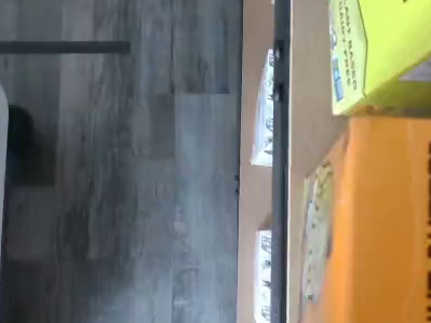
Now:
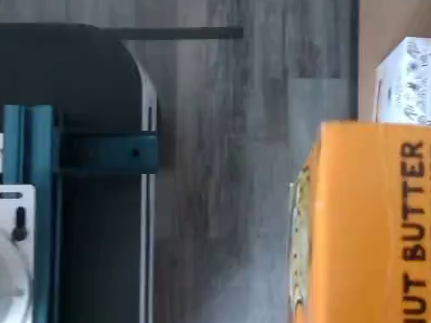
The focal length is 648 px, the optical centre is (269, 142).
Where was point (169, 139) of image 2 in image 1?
[49, 156]
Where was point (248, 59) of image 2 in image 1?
[135, 75]
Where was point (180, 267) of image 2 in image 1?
[58, 289]
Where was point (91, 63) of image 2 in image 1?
out of view
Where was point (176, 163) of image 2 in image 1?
[56, 181]
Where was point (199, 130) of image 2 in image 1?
[81, 146]
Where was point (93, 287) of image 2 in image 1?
out of view
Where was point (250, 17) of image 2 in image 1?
[137, 32]
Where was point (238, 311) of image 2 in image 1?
out of view
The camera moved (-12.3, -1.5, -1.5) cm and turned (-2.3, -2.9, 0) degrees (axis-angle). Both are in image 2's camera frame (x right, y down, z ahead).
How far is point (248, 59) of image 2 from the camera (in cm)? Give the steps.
Same point in image 1: (135, 75)
Lens distortion: small
Corrected for the turn = (135, 75) rotated by (2.3, 2.9, 0) degrees = (168, 49)
Parallax in x = 168 − 248 = -80 px
Pixels from centre = 168 − 269 = -101 px
Depth = (focal length × move right − pixels from centre × move ahead) ÷ parallax = (648 × (-12.3) − (-101) × (-1.5)) ÷ (-80) = (-7970.4 − 151.5) ÷ (-80) = -8121.9 ÷ (-80) = 101.5 cm
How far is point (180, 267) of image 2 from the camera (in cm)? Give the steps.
Same point in image 1: (58, 289)
Lens distortion: small
Corrected for the turn = (58, 289) rotated by (2.3, 2.9, 0) degrees = (95, 260)
Parallax in x = 95 − 180 = -85 px
Pixels from centre = 95 − 269 = -174 px
Depth = (focal length × move right − pixels from centre × move ahead) ÷ parallax = (648 × (-12.3) − (-174) × (-1.5)) ÷ (-85) = (-7970.4 − 261) ÷ (-85) = -8231.4 ÷ (-85) = 96.8 cm
